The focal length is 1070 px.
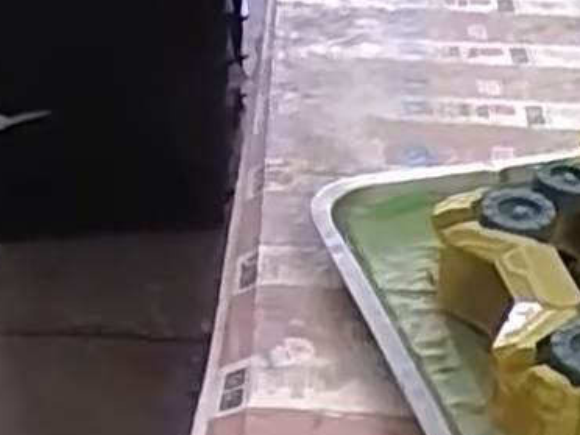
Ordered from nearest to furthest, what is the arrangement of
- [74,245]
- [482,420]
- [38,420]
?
[482,420]
[38,420]
[74,245]

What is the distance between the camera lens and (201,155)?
182.1cm

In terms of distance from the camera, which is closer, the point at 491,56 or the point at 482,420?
the point at 482,420

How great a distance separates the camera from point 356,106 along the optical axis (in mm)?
803

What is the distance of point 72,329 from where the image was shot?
66.65 inches

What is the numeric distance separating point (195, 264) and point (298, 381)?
1397 millimetres

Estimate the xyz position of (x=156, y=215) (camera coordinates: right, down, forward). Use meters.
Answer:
(-0.235, -0.003, 1.880)

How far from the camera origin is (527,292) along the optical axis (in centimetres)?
52.6

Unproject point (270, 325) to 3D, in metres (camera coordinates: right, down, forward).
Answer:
(-0.011, 0.059, 0.594)

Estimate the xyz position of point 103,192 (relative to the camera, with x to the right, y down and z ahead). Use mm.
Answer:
(-323, -43, 1846)

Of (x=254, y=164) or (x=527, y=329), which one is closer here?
(x=527, y=329)

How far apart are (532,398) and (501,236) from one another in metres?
0.11

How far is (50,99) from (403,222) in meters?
1.16

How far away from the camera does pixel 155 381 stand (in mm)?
1586

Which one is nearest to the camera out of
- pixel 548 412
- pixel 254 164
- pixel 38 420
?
pixel 548 412

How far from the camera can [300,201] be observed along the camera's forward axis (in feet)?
2.27

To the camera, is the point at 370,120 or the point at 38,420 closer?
the point at 370,120

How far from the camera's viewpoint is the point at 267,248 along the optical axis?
2.150ft

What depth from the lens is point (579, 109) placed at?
806mm

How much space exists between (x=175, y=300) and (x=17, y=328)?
1.286 ft

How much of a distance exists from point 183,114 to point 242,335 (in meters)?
1.21

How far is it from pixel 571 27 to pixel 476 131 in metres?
0.23

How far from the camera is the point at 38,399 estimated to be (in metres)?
1.55
